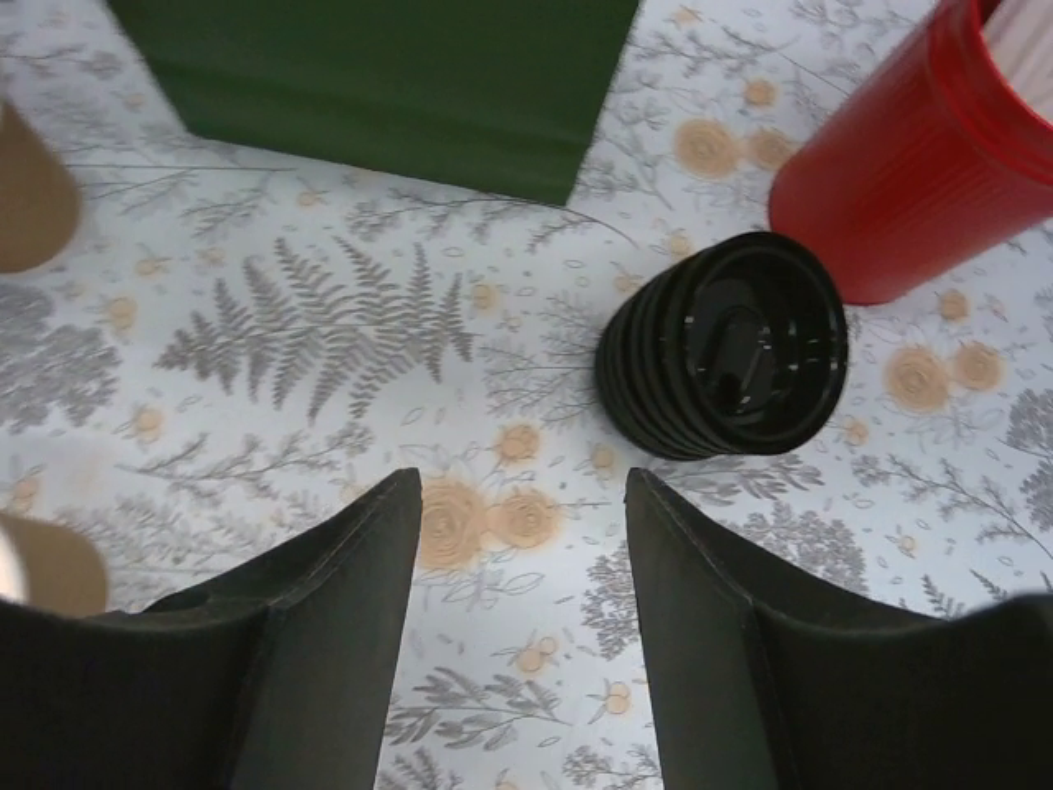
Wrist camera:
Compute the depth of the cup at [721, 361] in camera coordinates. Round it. 27cm
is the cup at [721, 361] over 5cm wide Yes
